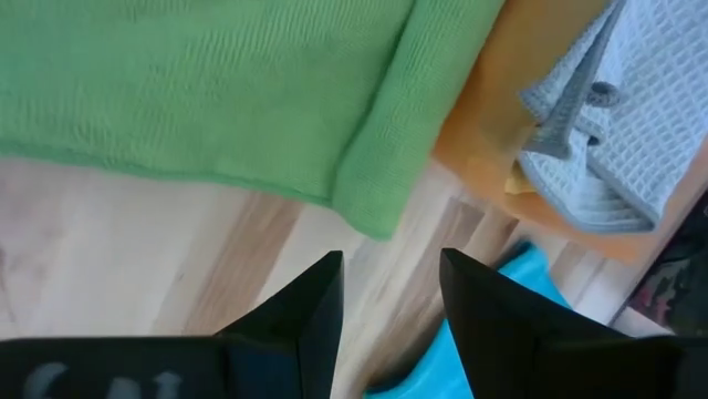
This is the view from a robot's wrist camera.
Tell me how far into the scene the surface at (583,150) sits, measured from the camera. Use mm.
191
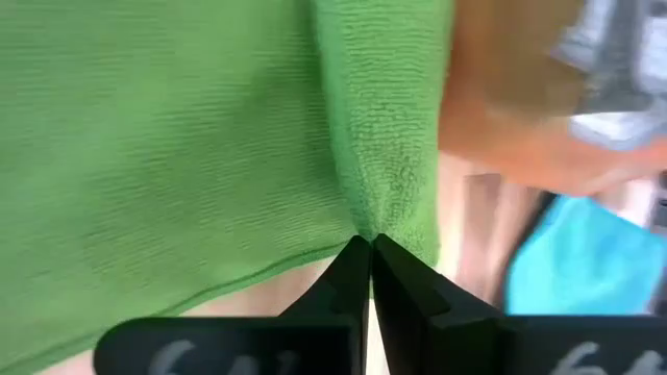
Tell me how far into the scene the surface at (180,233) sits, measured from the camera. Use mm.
104
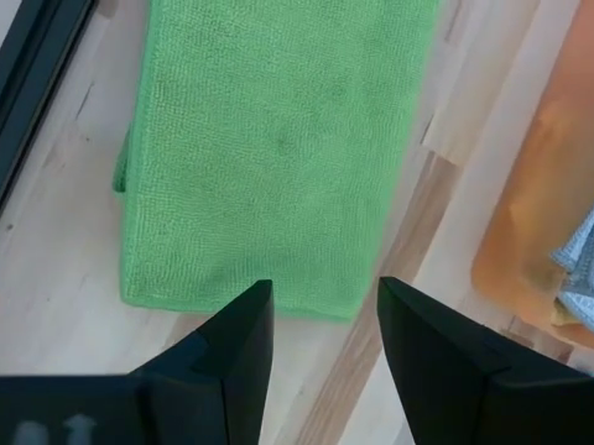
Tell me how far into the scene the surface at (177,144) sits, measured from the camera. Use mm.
186
